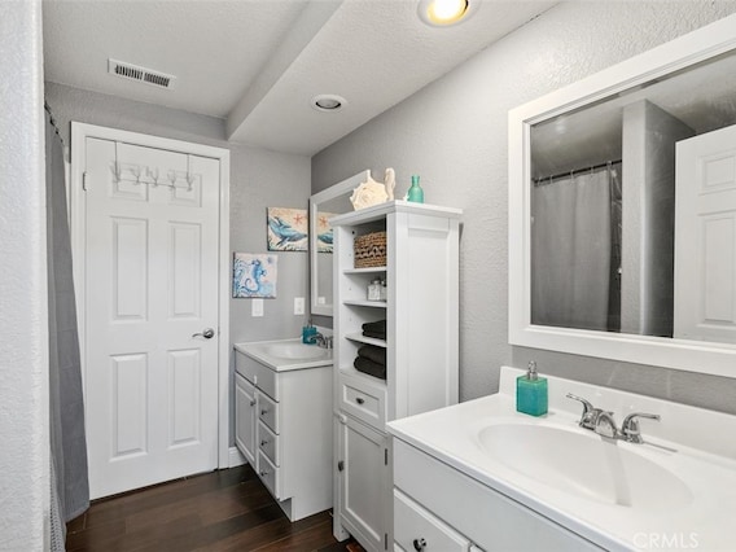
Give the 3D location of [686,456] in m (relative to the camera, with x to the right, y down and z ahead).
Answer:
(0.80, 0.46, 1.02)

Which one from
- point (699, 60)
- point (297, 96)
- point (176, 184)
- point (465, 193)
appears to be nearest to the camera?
point (699, 60)

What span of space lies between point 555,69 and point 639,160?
1.54ft

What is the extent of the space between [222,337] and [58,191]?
1254 mm

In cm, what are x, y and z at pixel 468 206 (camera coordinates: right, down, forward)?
(43, -30, 169)

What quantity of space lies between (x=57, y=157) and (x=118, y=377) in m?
1.27

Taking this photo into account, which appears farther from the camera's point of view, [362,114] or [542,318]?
[362,114]

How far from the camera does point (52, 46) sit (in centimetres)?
176

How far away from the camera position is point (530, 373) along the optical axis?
132 centimetres

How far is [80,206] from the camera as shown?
7.07ft

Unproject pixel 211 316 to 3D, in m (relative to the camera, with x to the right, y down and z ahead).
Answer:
(-1.05, 0.27, 2.56)

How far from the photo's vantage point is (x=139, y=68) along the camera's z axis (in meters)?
1.97

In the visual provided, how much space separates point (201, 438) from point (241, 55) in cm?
230

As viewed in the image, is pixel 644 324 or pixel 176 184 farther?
pixel 176 184

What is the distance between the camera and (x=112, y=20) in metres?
1.60

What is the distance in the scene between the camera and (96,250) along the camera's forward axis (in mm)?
2195

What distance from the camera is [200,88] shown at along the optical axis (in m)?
2.20

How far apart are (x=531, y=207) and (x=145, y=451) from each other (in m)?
2.54

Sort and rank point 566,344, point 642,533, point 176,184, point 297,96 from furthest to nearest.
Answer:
point 176,184
point 297,96
point 566,344
point 642,533

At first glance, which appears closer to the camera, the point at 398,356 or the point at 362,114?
the point at 398,356

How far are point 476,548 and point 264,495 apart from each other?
5.56 feet

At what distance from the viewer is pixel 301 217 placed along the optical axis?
291 cm

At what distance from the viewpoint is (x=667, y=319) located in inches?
44.0
